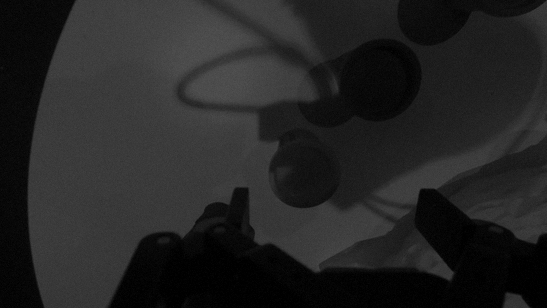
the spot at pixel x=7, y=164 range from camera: 11.1 inches
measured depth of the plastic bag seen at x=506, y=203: 9.4 inches
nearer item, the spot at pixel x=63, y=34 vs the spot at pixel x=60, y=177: The spot at pixel x=63, y=34
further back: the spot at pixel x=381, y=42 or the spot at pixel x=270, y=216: The spot at pixel x=270, y=216
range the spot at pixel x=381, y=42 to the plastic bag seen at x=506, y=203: 6.3 inches
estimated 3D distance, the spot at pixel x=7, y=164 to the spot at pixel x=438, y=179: 15.2 inches
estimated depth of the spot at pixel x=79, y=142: 10.7 inches
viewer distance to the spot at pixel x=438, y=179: 11.0 inches
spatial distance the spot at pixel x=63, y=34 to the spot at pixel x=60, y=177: 5.0 inches
